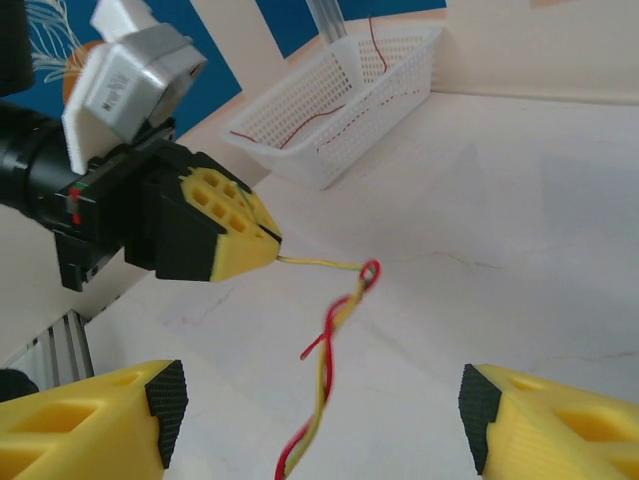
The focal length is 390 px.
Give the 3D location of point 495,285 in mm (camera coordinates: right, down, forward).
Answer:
(172, 44, 376)

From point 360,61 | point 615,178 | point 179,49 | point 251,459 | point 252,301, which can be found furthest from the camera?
point 360,61

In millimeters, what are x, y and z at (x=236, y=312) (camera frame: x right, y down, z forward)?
(-105, 93, 507)

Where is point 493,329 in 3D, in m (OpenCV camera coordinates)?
(0.157, 0.079, 0.347)

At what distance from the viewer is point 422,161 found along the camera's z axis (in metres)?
0.563

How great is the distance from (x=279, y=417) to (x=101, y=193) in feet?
0.934

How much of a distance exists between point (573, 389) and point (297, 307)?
40.1cm

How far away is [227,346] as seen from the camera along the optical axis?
472 millimetres

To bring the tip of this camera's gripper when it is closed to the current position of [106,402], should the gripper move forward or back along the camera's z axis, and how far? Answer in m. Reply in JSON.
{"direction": "back", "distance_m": 0.024}

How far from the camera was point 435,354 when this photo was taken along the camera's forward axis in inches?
13.94

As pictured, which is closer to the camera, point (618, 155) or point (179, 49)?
point (179, 49)

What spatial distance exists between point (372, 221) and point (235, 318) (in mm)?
218

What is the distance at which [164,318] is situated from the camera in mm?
564

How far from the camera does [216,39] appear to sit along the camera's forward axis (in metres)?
0.686

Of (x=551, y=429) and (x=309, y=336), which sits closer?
(x=551, y=429)

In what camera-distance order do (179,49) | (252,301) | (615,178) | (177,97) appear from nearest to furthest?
(179,49), (177,97), (615,178), (252,301)

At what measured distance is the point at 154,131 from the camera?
226mm

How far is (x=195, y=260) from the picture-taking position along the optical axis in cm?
21.0

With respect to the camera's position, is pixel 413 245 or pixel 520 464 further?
pixel 413 245

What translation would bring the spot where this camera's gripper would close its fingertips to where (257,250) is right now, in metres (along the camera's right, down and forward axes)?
(-0.034, -0.028, 0.121)

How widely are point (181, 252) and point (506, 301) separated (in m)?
0.294

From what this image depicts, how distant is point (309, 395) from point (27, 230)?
0.536 m

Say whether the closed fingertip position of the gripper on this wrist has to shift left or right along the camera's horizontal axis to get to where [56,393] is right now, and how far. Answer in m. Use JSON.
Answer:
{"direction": "left", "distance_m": 0.050}

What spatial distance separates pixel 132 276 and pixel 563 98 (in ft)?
2.505

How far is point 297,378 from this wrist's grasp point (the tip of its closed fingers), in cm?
32.3

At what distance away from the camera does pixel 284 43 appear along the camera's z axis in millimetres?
761

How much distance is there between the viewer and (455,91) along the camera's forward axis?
682 millimetres
